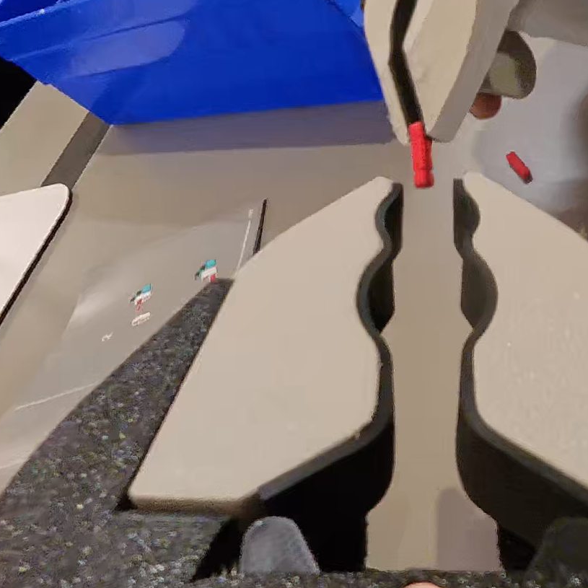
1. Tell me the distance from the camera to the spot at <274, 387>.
Roughly 0.081 meters.
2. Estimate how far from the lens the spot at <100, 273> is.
Roughly 0.380 meters.
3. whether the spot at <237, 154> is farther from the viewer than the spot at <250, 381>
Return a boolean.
True
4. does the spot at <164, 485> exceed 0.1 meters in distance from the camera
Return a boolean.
False
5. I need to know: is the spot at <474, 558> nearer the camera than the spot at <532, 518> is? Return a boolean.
False
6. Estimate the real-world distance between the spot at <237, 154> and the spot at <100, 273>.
Roughly 0.106 meters.
